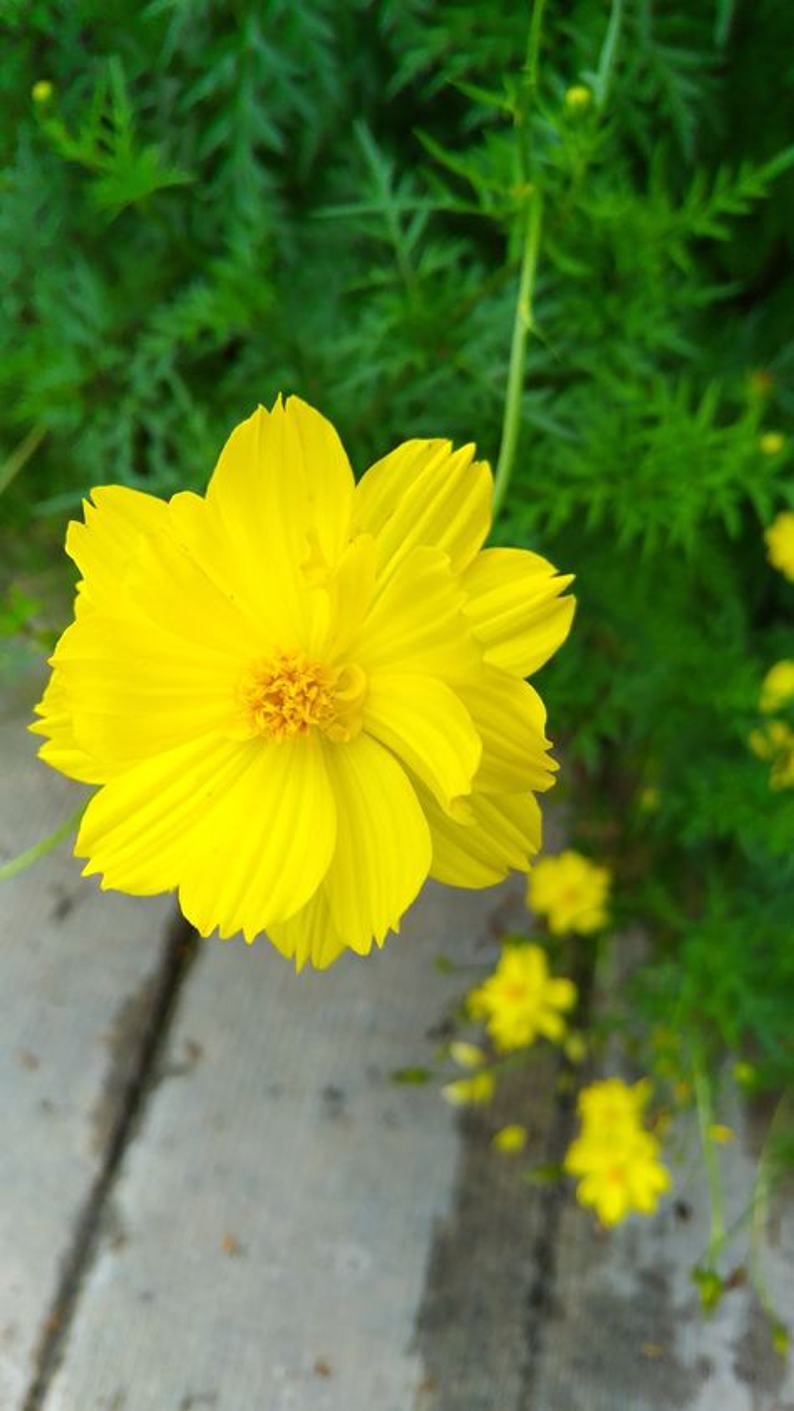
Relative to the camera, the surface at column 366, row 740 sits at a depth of 8.3 inches.
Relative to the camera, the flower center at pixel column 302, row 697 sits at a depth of 8.0 inches.
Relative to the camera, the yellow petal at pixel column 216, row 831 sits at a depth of 8.1 inches.
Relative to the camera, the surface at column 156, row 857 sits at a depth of 8.1 inches.
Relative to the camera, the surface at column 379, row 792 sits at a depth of 8.2 inches.
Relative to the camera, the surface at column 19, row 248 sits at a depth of 12.0 inches.
